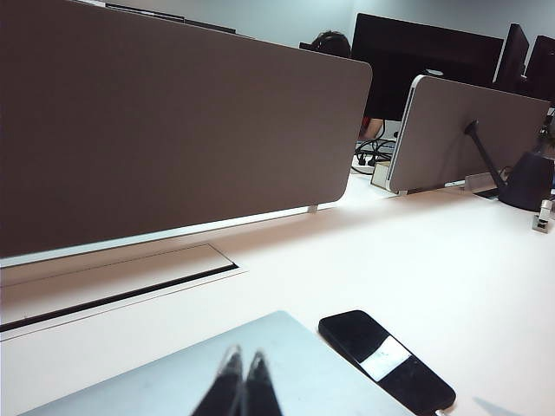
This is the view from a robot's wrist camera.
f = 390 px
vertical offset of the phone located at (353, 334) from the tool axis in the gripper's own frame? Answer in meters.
down 0.298 meters
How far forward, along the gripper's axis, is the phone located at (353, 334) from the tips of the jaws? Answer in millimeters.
294 millimeters
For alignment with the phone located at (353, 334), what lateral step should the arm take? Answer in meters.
right 0.092 meters
